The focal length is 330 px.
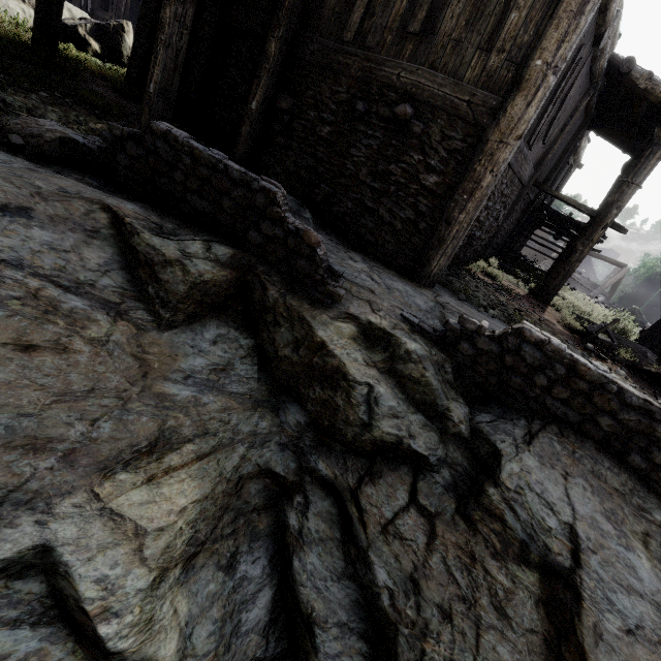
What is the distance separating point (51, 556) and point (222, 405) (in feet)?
5.01

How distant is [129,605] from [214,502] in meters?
0.84

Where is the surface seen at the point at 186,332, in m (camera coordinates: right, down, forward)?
(-1.44, 0.02, 3.31)

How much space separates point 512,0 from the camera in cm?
465

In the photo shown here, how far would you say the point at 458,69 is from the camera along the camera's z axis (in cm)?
516

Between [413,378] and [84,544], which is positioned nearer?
[84,544]

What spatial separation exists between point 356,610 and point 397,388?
2.16 meters

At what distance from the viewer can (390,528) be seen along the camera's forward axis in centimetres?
327

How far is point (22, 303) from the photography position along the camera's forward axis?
8.02 feet

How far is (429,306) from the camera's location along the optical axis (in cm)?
510

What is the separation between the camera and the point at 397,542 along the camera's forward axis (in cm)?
321

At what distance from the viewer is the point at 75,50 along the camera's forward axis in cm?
999

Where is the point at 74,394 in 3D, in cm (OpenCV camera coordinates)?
(-189, 47, 245)

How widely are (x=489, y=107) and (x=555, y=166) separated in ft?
24.7

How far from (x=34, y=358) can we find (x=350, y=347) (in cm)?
264

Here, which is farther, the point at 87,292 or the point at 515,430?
the point at 515,430

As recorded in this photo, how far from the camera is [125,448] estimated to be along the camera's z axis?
2.51 metres

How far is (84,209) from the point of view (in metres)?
3.12

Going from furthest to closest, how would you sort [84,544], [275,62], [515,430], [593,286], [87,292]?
1. [593,286]
2. [275,62]
3. [515,430]
4. [87,292]
5. [84,544]

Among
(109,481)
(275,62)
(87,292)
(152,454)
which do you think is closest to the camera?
(109,481)

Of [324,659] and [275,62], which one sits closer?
[324,659]

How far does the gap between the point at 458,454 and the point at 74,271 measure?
4110 mm

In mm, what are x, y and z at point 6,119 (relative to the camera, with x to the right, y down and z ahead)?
(-3884, -2534, 3965)
